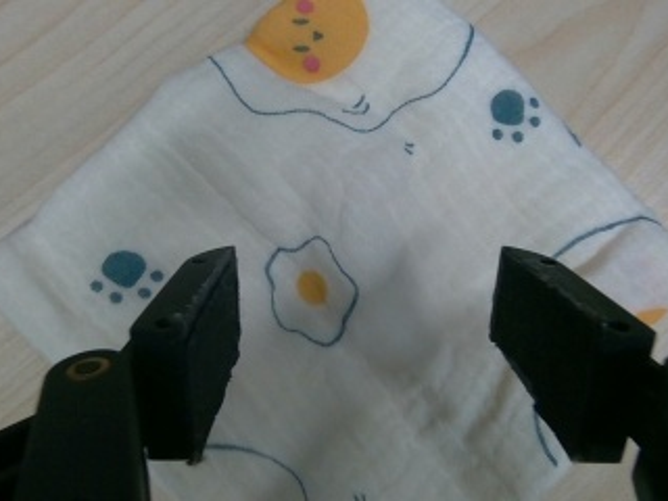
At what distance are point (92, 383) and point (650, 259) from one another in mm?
150

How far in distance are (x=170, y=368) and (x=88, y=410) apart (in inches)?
0.51

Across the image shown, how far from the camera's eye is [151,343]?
0.07 meters

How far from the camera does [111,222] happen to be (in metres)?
0.13

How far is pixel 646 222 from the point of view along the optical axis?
138 mm

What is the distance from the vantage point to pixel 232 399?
0.388 feet

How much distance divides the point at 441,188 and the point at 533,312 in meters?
0.06

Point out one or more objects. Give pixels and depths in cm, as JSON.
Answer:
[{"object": "cloth", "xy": [387, 209], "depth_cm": 13.7}, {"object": "fried egg", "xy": [309, 289], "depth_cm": 13.5}]

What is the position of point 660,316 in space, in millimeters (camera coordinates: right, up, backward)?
(98, -20, -136)

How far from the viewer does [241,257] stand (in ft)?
0.44

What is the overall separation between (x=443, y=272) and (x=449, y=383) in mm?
32

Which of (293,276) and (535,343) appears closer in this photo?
(535,343)

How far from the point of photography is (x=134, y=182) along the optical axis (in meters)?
0.13

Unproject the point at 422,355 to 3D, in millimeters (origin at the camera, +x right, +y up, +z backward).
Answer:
(26, -31, -134)

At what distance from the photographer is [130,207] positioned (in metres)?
0.13

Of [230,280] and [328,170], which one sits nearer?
[230,280]

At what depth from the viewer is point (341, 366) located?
0.13m

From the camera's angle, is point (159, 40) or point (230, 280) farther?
point (159, 40)
